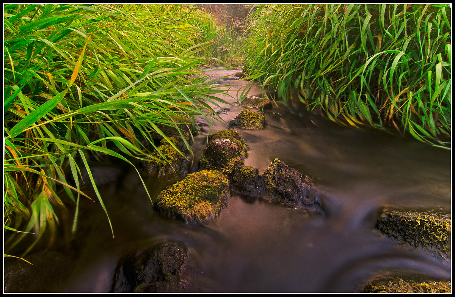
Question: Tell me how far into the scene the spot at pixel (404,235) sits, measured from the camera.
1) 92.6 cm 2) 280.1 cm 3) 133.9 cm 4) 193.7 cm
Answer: 1

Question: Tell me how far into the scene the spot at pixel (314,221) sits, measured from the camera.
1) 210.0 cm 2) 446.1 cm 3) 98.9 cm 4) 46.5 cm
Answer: 3

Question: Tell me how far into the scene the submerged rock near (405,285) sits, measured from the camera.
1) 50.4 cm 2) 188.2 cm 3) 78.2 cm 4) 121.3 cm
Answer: 3

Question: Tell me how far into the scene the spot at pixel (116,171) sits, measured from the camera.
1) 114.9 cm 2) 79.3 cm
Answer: 1

